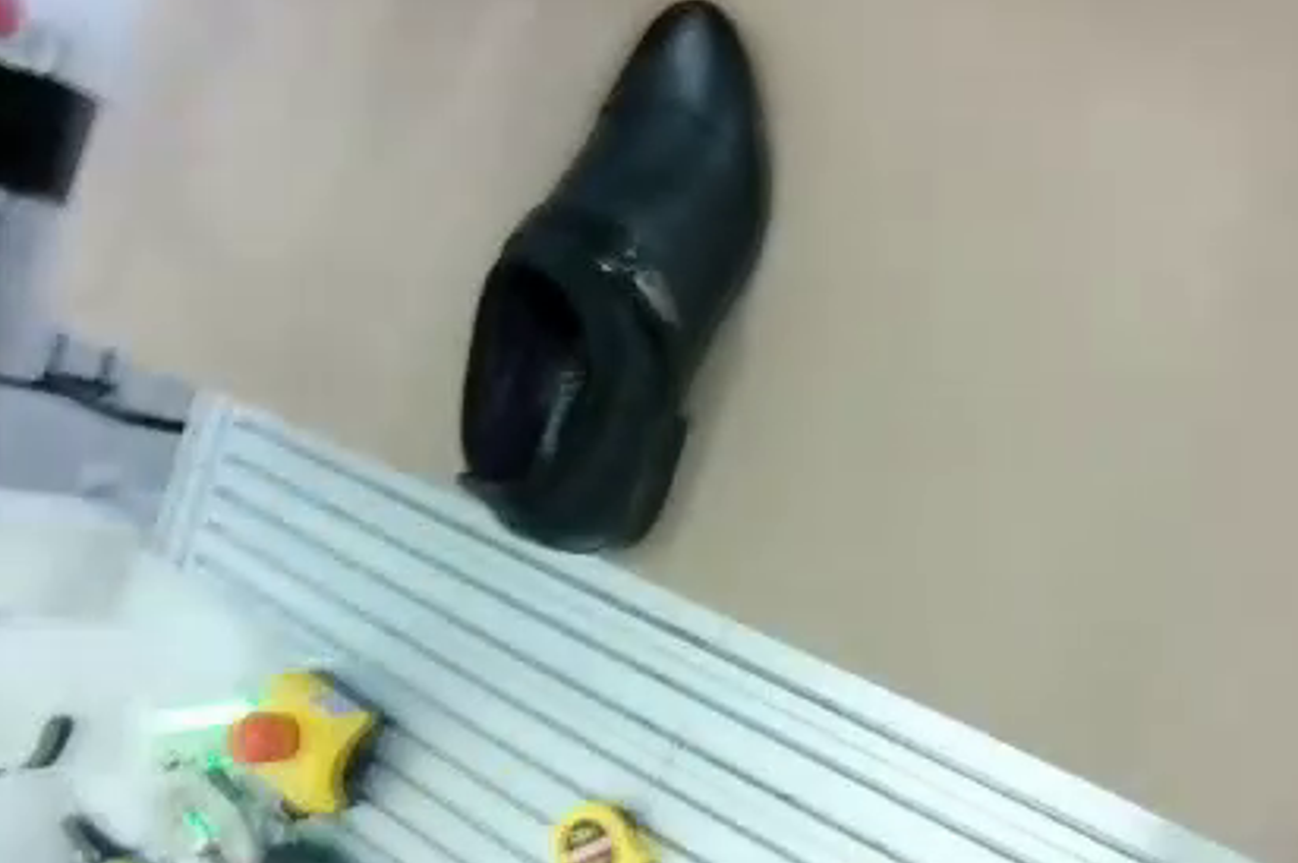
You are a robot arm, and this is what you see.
The estimated depth of the tape measure from the camera is 693 millimeters.
The width across the shoe works out to 102 millimeters.
The range from the camera to the shoe is 461 millimeters.
